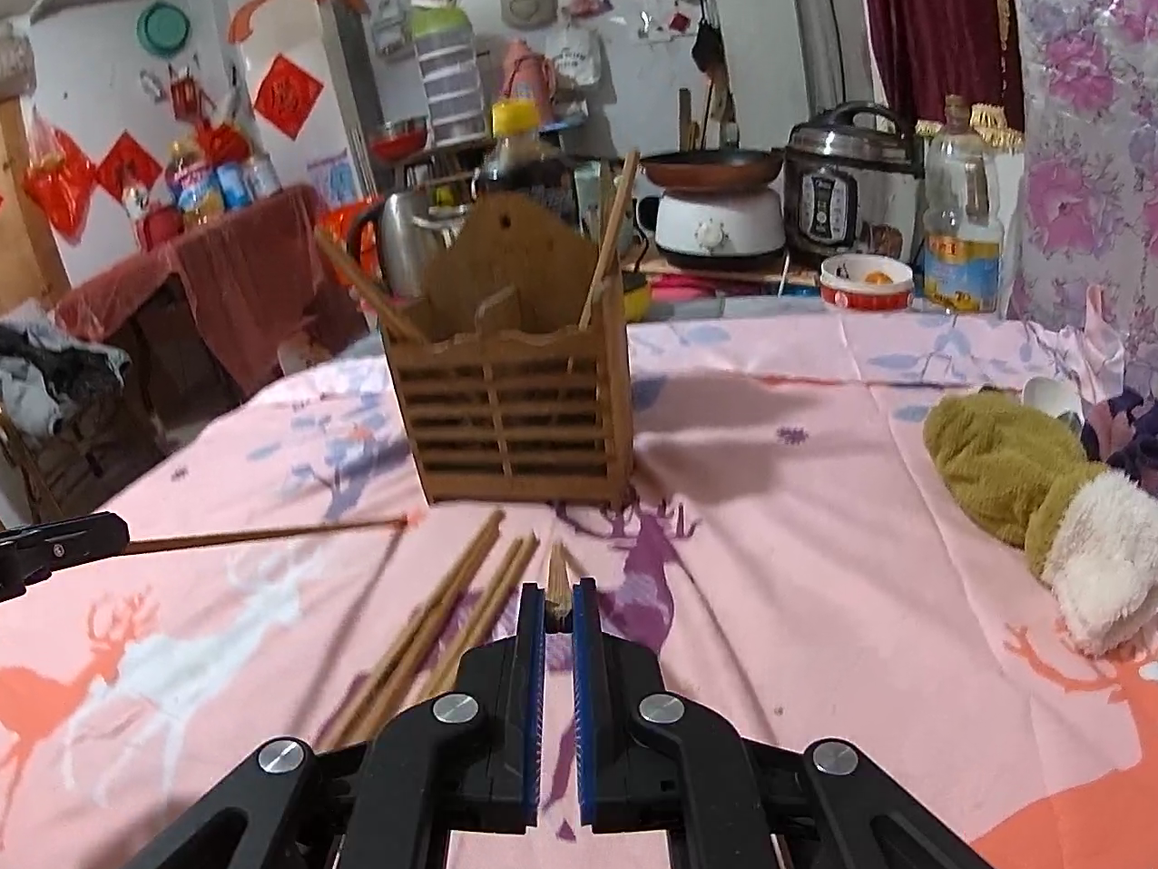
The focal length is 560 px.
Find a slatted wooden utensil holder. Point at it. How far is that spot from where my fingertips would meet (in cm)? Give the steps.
Where the fingertips would meet: at (564, 611), depth ≈ 12.9 cm
Slatted wooden utensil holder: at (515, 399), depth ≈ 33.5 cm
Forward = object depth − fingertip depth = 33.5 − 12.9 = 20.6 cm
Right of the fingertips ≈ -2.8 cm
Down from the fingertips ≈ -7.2 cm
Distance = √(forward² + right² + down²) = √(20.6² + (-2.8)² + (-7.2)²) = 22.0 cm
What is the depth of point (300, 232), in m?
1.90
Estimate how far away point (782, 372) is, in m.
0.48
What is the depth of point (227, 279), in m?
1.56
